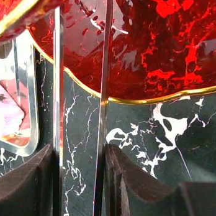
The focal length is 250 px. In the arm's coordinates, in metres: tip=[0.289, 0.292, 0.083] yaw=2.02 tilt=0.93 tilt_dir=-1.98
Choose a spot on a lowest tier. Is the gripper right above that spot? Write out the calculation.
Lowest tier: pixel (187, 37)
Where the gripper would land: (135, 127)
Error right in the picture ≈ 0.037 m
Error up in the picture ≈ 0.068 m
Picture right, in the arm's axes = (cos(yaw), sin(yaw)) = (cos(2.02), sin(2.02)) = (-0.434, 0.901)
Picture up, in the arm's axes = (-sin(yaw), cos(yaw)) = (-0.901, -0.434)
Move = error right · picture right + error up · picture up = 0.037 · (-0.434, 0.901) + 0.068 · (-0.901, -0.434) = (-0.077, 0.004) m
New position = tip + move = (0.289, 0.292) + (-0.077, 0.004) = (0.212, 0.296) m
Length of the move = √((-0.077)² + 0.004²) = 0.077 m
Lined up (within 0.02 m)? 0.077 ≥ 0.02, so no
